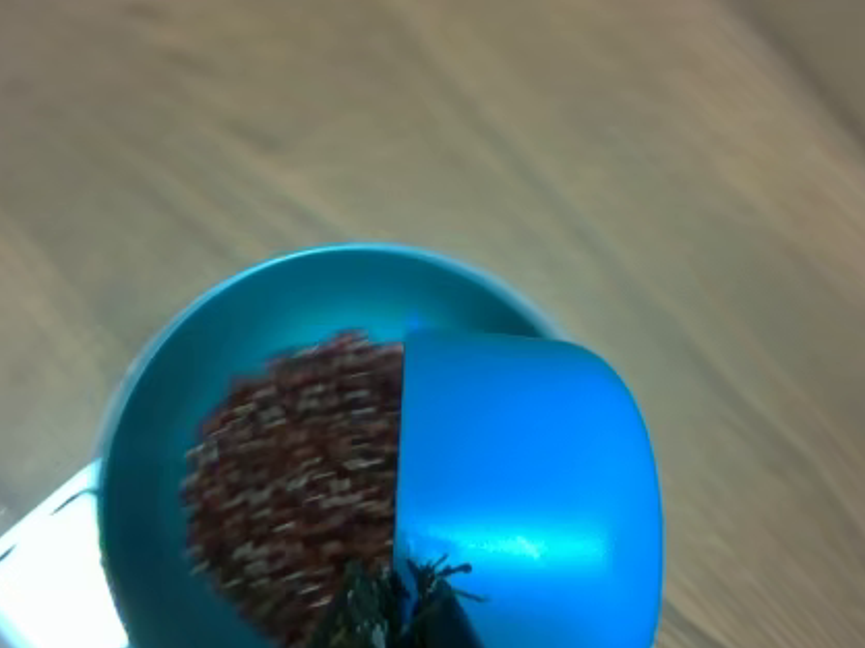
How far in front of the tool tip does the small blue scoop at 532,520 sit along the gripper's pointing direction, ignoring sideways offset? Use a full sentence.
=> Projected onto the approach axis, the distance from the fingertips to the small blue scoop at 532,520 comes to 1.7 centimetres.
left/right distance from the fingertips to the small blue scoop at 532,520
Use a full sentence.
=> Relative to the jaws, the side-to-side position of the small blue scoop at 532,520 is 2.0 centimetres to the right.
